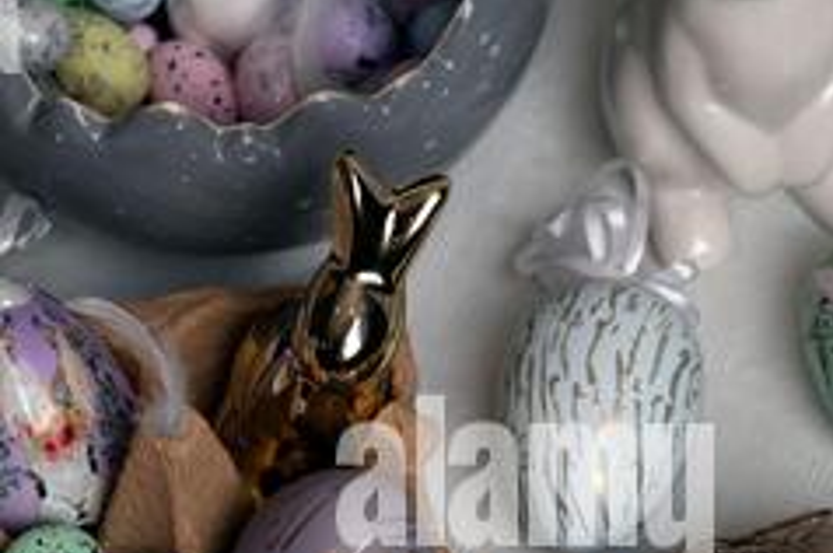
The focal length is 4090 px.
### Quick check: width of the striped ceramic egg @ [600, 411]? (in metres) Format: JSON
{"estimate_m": 0.045}

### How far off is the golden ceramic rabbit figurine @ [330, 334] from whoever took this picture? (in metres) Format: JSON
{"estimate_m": 0.880}

